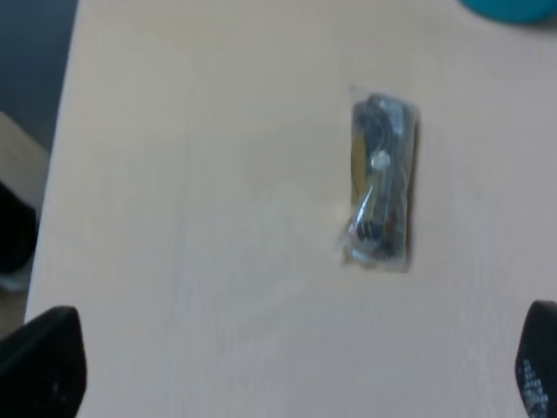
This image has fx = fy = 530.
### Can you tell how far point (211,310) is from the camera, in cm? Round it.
About 35 cm.

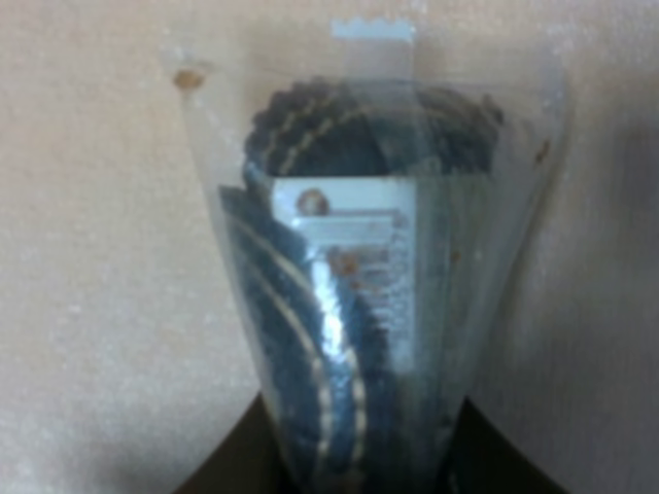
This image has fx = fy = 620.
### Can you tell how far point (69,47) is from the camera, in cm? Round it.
About 9 cm.

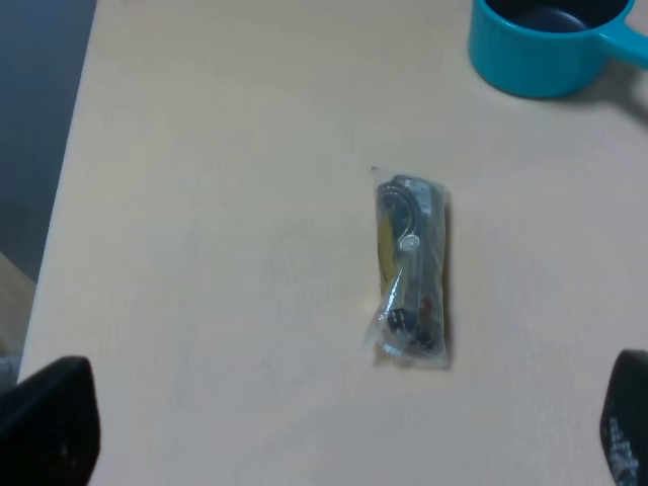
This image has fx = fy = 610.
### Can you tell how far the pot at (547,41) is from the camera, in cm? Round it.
About 45 cm.

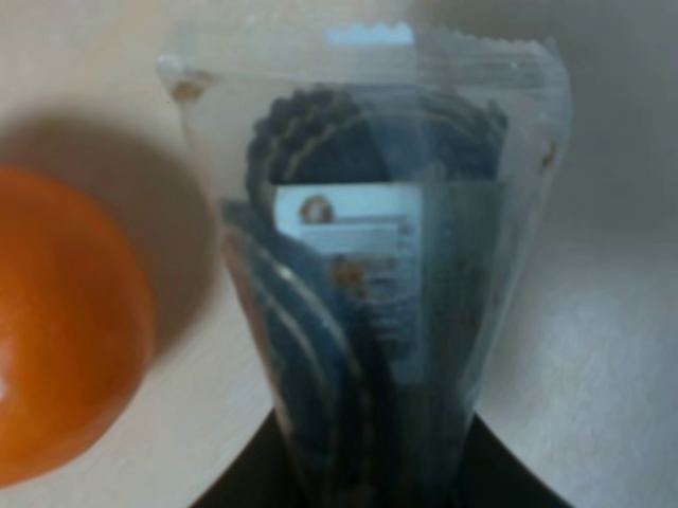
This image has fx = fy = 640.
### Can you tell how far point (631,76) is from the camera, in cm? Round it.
About 16 cm.

